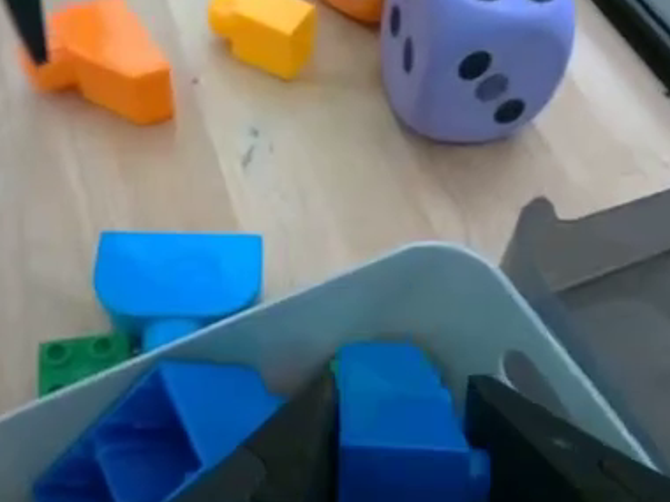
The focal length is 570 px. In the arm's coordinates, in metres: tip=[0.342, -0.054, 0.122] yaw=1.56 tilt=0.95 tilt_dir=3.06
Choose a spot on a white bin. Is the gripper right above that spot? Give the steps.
White bin: at (425, 296)
Where the gripper would land: (406, 398)
Error right in the picture ~ 0.021 m
Error up in the picture ~ 0.065 m
Picture right, in the arm's axes = (cos(yaw), sin(yaw)) = (cos(1.56), sin(1.56)) = (0.011, 1.000)
Picture up, in the arm's axes = (-sin(yaw), cos(yaw)) = (-1.000, 0.011)
Move = error right * picture right + error up * picture up = 0.021 * (0.011, 1.000) + 0.065 * (-1.000, 0.011) = (-0.065, 0.022) m
Target = tip + move = (0.342, -0.054) + (-0.065, 0.022) = (0.277, -0.032) m
Length of the move = sqrt((-0.065)**2 + 0.022**2) = 0.069 m
Lined up (within 0.02 m)? 0.069 >= 0.02, so no
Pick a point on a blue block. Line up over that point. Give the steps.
Blue block: at (413, 474)
Where the gripper would land: (406, 398)
Error right in the picture ~ -0.002 m
Error up in the picture ~ -0.019 m
Picture right, in the arm's axes = (cos(yaw), sin(yaw)) = (cos(1.56), sin(1.56)) = (0.011, 1.000)
Picture up, in the arm's axes = (-sin(yaw), cos(yaw)) = (-1.000, 0.011)
Move = error right * picture right + error up * picture up = -0.002 * (0.011, 1.000) + (-0.019) * (-1.000, 0.011) = (0.019, -0.002) m
Target = tip + move = (0.342, -0.054) + (0.019, -0.002) = (0.361, -0.056) m
Length of the move = sqrt(0.019**2 + (-0.002)**2) = 0.019 m
Already lined up (within 0.02 m)? 0.019 < 0.02, so yes
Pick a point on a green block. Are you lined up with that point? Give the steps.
Green block: at (76, 358)
Where the gripper would land: (406, 398)
Error right in the picture ~ -0.103 m
Error up in the picture ~ 0.054 m
Picture right, in the arm's axes = (cos(yaw), sin(yaw)) = (cos(1.56), sin(1.56)) = (0.011, 1.000)
Picture up, in the arm's axes = (-sin(yaw), cos(yaw)) = (-1.000, 0.011)
Move = error right * picture right + error up * picture up = -0.103 * (0.011, 1.000) + 0.054 * (-1.000, 0.011) = (-0.055, -0.102) m
Target = tip + move = (0.342, -0.054) + (-0.055, -0.102) = (0.287, -0.156) m
Length of the move = sqrt((-0.055)**2 + (-0.102)**2) = 0.116 m
Lined up (within 0.02 m)? 0.116 >= 0.02, so no
